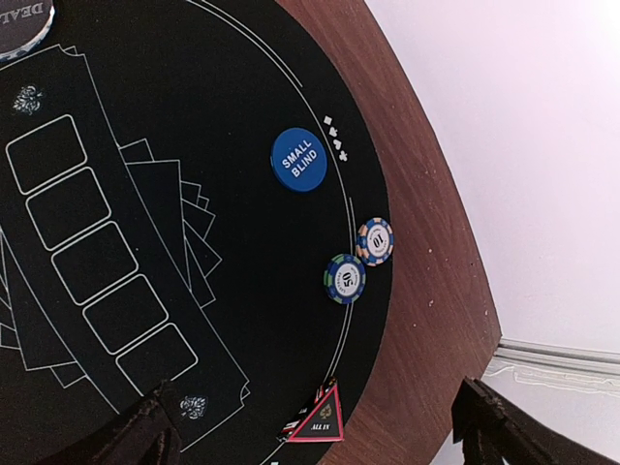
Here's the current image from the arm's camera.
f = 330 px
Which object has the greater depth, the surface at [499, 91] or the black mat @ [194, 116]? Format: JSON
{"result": "surface at [499, 91]"}
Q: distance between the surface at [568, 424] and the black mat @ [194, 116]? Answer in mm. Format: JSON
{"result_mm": 603}
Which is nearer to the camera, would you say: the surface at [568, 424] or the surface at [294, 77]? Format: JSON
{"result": "surface at [294, 77]"}
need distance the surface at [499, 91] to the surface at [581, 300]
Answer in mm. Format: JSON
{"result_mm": 313}
